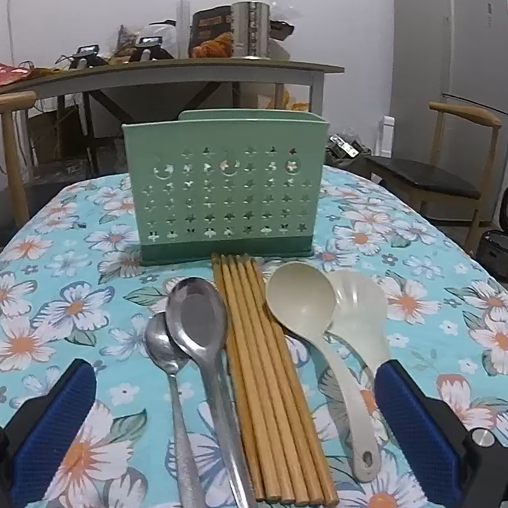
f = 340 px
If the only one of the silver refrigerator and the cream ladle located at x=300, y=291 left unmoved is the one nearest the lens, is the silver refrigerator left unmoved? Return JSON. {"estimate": "no"}
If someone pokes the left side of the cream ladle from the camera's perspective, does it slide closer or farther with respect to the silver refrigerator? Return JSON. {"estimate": "closer"}
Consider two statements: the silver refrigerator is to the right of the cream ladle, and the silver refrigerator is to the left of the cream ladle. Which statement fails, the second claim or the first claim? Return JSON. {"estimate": "the second claim"}
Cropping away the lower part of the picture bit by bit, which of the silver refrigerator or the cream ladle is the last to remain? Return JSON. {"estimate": "the silver refrigerator"}
